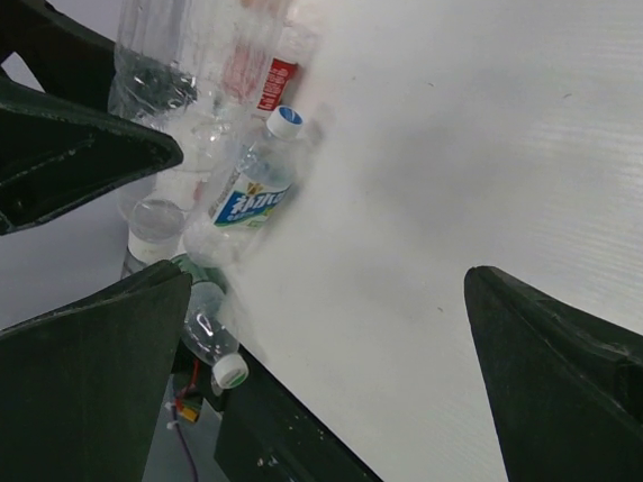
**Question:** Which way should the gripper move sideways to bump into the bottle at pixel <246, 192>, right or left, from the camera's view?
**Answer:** left

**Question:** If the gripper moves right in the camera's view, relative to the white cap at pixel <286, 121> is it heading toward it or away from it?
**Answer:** away from it

